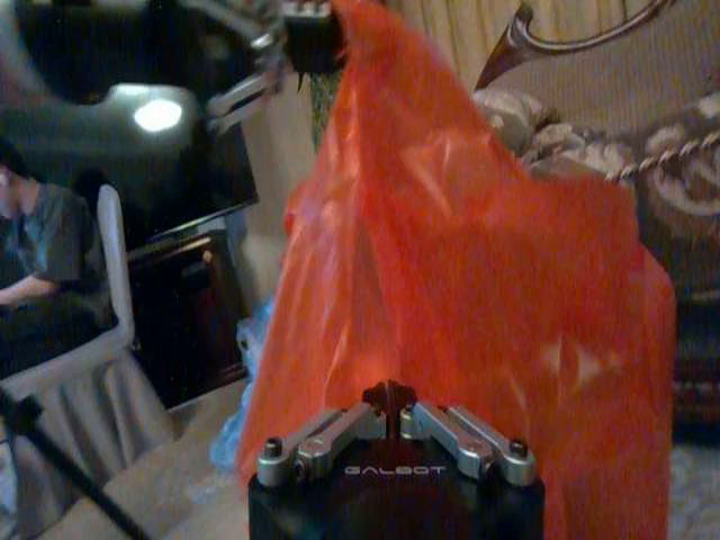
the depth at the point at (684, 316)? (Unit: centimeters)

Approximately 62.1 centimeters.

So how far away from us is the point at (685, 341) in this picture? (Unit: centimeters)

Around 62.4 centimeters.

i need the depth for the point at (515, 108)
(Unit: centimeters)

It's about 97.2 centimeters away.

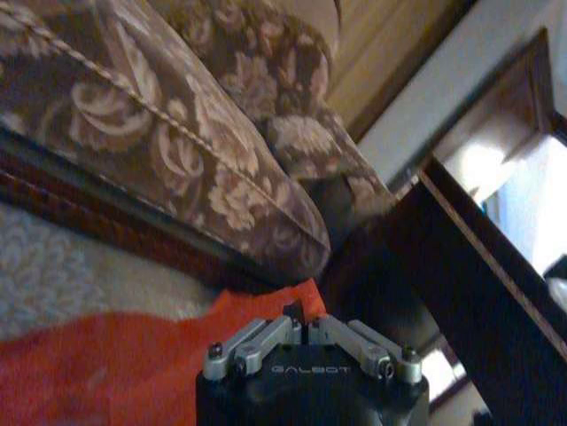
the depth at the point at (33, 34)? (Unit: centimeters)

Approximately 47.4 centimeters.

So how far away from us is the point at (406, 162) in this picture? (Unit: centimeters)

Around 240.8 centimeters.

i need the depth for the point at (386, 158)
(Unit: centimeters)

It's about 258.3 centimeters away.

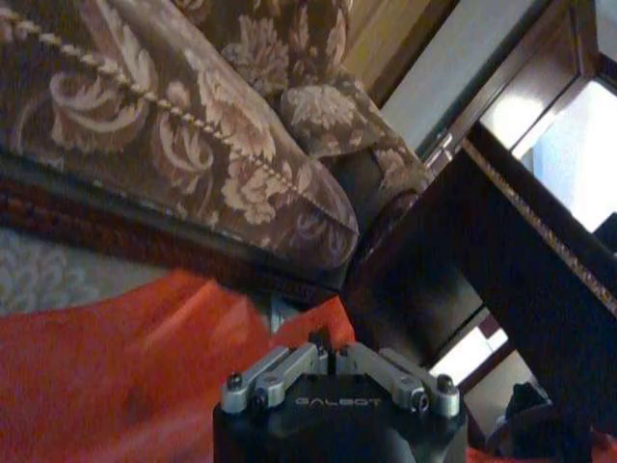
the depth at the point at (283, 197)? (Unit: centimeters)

Approximately 86.6 centimeters.

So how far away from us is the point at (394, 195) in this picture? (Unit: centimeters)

Around 125.8 centimeters.

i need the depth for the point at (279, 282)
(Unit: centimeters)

It's about 120.6 centimeters away.

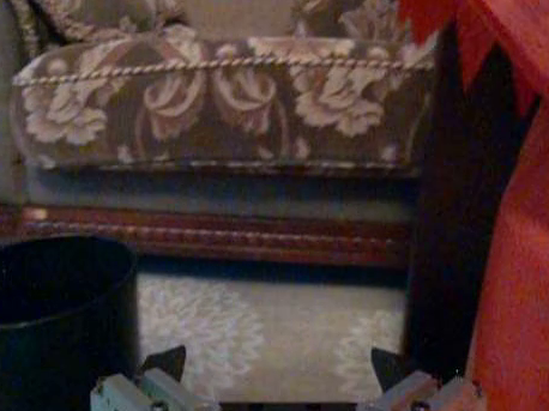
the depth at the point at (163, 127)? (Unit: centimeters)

Approximately 84.6 centimeters.

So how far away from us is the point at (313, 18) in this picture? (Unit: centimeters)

Around 141.9 centimeters.

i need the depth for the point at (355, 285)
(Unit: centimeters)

It's about 105.9 centimeters away.

